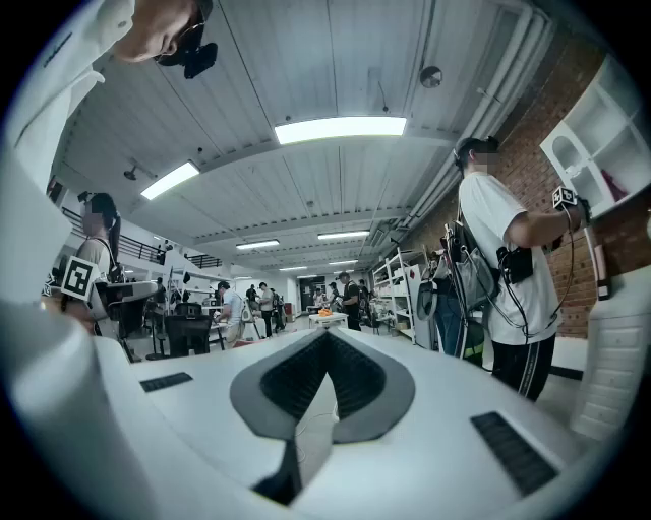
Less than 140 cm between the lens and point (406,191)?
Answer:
no
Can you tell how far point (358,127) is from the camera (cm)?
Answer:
113.3 cm
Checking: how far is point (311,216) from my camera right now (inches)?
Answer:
134.1 in
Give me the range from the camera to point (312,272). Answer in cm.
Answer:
543.9 cm
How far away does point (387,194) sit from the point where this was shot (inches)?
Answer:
109.8 in
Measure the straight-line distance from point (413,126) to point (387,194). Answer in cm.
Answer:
146.5 cm
